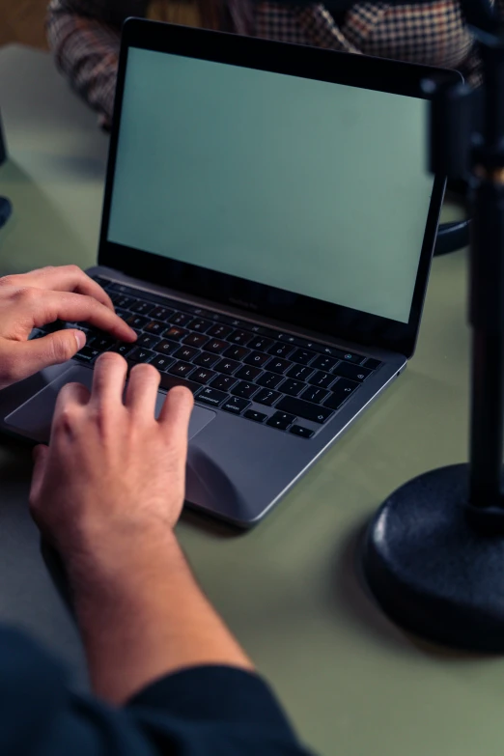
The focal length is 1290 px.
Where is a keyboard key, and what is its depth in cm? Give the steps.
Location: (304, 409)
Opposite edges: (278, 403), (329, 416)
Span in the image = √((329 - 278)² + (416 - 403)²) = 53 px
Actual span ≈ 3.7 cm
Distance = focal length · actual span / span in the image = 1290 · 3.7 / 53 = 90.1 cm
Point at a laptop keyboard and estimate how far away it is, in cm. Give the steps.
Location: (231, 361)
Opposite edges: (34, 332), (352, 393)
Span in the image = √((352 - 34)² + (393 - 332)²) = 324 px
Actual span ≈ 24.2 cm
Distance = focal length · actual span / span in the image = 1290 · 24.2 / 324 = 96.4 cm
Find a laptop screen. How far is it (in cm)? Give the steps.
Location: (272, 181)
Opposite edges: (122, 128), (423, 230)
Span in the image = √((423 - 122)² + (230 - 128)²) = 318 px
Actual span ≈ 24.3 cm
Distance = focal length · actual span / span in the image = 1290 · 24.3 / 318 = 98.6 cm
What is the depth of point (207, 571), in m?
0.82
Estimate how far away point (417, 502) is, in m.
0.82
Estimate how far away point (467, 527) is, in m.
0.80
